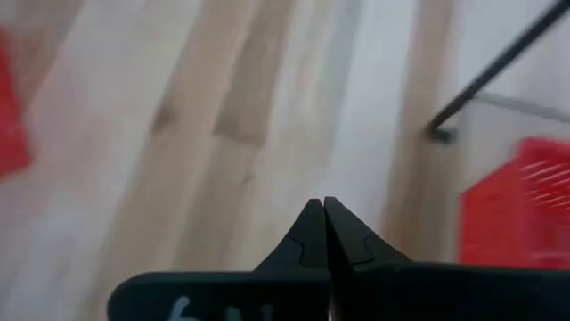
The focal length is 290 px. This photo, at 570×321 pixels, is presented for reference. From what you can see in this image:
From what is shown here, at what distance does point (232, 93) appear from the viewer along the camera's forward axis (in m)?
0.215

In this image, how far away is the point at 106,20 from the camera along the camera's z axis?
0.739 ft

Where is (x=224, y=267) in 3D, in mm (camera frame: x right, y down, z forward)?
(-41, 67, 185)

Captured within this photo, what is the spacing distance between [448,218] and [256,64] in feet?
0.586

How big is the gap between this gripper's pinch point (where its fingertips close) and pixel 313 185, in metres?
0.092

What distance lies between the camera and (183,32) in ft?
0.742

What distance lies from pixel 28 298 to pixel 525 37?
310mm

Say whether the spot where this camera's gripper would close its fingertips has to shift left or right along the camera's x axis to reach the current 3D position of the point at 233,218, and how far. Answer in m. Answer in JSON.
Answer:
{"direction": "left", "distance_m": 0.048}

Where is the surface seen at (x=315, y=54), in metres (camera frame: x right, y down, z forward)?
(0.021, -0.085, 0.228)

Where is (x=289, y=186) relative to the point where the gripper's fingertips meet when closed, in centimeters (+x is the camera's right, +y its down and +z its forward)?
(-1.1, -0.2, 9.1)

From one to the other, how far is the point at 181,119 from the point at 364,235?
0.173m

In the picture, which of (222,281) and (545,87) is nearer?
(222,281)

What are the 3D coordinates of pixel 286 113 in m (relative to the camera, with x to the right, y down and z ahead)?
(-0.002, -0.036, 0.214)

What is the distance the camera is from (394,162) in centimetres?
20.9

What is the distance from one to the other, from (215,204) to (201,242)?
0.025m

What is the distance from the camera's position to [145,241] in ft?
0.610

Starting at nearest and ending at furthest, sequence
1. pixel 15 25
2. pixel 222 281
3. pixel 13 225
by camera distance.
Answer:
pixel 222 281 → pixel 13 225 → pixel 15 25

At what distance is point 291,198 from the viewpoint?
0.650ft

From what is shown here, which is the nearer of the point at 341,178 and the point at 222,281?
the point at 222,281

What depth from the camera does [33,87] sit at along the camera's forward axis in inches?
8.18

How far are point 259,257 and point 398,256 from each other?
0.136 m

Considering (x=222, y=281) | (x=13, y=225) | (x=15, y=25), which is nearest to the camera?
(x=222, y=281)

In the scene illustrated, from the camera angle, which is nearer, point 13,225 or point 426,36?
point 13,225

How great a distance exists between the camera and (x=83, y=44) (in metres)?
0.219

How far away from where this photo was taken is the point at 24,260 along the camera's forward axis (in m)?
0.179

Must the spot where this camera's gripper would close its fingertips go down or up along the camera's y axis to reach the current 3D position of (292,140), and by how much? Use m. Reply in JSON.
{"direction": "up", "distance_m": 0.034}

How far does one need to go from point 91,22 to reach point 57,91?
0.062m
